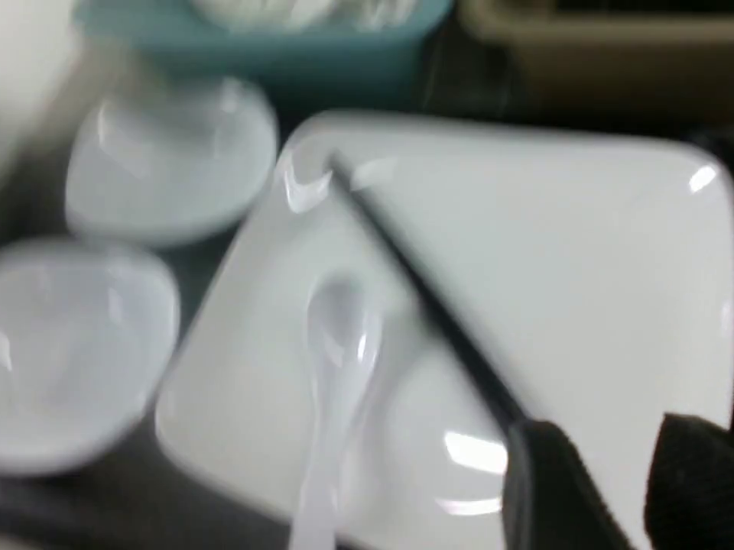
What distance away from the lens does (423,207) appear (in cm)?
37.6

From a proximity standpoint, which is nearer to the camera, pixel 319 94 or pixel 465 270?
pixel 465 270

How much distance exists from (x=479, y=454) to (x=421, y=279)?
0.09 m

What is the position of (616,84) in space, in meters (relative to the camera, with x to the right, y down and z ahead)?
(0.134, -0.102, 0.379)

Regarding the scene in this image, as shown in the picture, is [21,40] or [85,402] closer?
[85,402]

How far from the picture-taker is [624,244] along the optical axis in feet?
1.12

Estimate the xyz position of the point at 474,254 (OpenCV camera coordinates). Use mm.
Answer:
(55, -10, 354)

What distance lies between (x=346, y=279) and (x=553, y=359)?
10.8cm

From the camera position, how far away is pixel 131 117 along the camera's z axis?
0.45 m

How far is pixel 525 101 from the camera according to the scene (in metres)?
0.40

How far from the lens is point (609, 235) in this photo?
13.66 inches

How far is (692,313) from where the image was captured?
31.4 centimetres

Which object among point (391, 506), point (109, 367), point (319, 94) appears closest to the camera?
point (391, 506)

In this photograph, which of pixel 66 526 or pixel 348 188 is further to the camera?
pixel 348 188

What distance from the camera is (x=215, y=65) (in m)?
0.42

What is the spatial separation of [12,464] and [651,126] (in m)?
0.37

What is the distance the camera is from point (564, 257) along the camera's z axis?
1.131 ft

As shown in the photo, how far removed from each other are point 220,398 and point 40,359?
0.343ft

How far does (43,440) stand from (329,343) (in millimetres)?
143

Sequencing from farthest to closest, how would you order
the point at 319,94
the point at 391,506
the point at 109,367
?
the point at 319,94
the point at 109,367
the point at 391,506

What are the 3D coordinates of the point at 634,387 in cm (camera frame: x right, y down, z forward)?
(11.6, 4.9, 30.4)

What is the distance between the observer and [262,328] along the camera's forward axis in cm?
34.9

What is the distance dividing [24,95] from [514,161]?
0.33 metres
